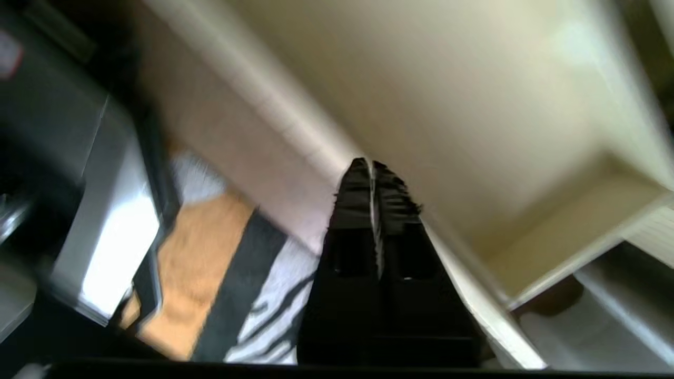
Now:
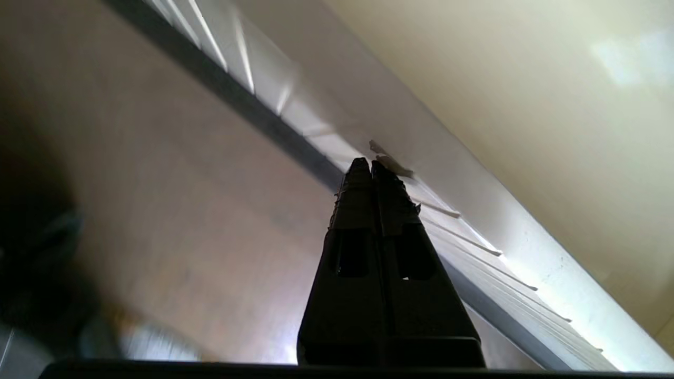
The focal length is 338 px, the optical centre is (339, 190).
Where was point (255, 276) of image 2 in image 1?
[275, 126]
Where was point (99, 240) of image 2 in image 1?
[152, 75]
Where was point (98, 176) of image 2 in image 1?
[151, 17]
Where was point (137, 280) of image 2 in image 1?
[181, 114]
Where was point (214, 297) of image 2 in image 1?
[240, 139]
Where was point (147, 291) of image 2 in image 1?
[189, 125]
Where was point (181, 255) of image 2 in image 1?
[217, 98]
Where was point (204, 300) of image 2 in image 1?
[232, 140]
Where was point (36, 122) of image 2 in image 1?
out of view
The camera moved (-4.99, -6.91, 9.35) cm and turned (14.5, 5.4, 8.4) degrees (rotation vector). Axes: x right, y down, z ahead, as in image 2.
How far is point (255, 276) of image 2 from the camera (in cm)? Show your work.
Match in image 1: (275, 126)
Lens distortion: small
With the camera's turn undone = (275, 126) rotated by (-14.5, -5.4, -8.4) degrees = (240, 224)
Disparity in y = 224 - 276 = -52 px
Pixels from centre = 224 - 190 = 34 px
Depth = (focal length * move down - pixels from centre * move ahead) / disparity = (338 * (-6.91) - 34 * 9.35) / (-52) = (-2335.58 - 317.9) / (-52) = -2653.48 / (-52) = 51.0 cm
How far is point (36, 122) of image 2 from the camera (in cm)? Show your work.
Match in image 1: out of view, so can't triangulate
Depth ~ 42.0 cm
